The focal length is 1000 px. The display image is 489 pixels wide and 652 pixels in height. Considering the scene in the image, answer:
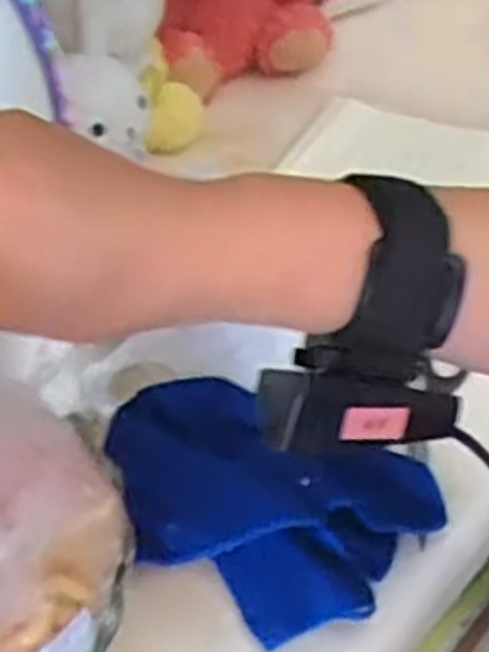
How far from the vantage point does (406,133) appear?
77.2 centimetres

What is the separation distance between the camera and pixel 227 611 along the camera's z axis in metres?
0.504

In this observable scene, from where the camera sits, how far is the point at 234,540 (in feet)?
1.681

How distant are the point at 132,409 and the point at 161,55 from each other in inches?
11.93

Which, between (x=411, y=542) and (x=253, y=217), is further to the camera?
(x=411, y=542)

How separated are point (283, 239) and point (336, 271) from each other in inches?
0.79

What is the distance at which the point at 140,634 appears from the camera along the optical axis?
0.498m

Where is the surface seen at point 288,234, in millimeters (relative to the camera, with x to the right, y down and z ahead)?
(14, -30, 321)

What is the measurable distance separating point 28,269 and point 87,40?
14.70 inches

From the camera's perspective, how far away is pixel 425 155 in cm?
77.6

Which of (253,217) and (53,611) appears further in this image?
(53,611)

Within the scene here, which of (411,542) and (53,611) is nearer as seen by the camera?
(53,611)

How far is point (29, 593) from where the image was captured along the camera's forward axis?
0.359 metres

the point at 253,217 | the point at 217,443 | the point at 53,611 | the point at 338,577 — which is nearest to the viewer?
the point at 253,217

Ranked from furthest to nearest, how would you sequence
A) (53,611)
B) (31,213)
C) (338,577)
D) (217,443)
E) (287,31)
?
(287,31) → (217,443) → (338,577) → (53,611) → (31,213)

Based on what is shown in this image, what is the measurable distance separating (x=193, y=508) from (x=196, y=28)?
1.340ft

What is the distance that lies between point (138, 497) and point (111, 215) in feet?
0.889

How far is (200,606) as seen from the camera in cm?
50.7

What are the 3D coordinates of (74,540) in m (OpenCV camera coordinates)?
(-0.061, 0.078, 0.370)

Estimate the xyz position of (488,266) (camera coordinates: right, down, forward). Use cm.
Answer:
(8.1, -2.0, 32.9)

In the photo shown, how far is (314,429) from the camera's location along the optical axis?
13.62 inches

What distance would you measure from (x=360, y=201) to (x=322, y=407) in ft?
0.237

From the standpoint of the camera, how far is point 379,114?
77.5 cm
